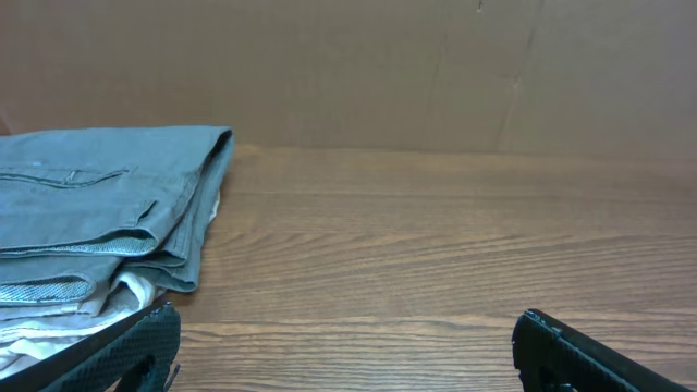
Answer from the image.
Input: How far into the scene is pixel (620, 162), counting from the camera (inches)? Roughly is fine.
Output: 26 in.
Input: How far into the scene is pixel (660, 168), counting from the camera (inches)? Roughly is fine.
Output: 26 in.
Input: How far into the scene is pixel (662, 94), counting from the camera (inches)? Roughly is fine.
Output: 24 in.
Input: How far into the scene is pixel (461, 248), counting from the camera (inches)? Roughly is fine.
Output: 16 in.
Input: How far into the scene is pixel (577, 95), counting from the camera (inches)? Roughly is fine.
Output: 24 in.
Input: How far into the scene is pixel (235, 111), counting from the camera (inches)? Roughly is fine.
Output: 22 in.
